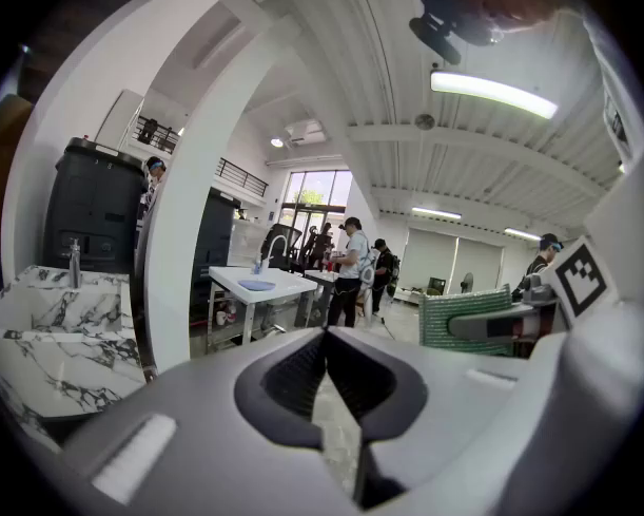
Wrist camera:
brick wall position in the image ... not in the image
